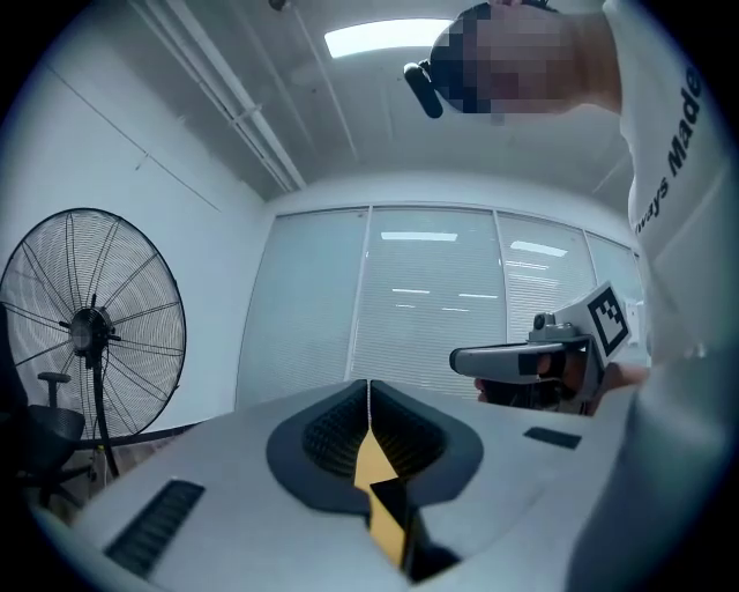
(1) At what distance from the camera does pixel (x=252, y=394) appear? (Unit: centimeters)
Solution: 129.7
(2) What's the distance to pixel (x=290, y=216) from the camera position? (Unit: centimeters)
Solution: 171.7
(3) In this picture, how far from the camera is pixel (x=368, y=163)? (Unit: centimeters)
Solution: 167.5
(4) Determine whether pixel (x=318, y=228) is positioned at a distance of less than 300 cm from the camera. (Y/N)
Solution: Y
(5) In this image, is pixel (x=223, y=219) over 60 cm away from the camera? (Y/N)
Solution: Y
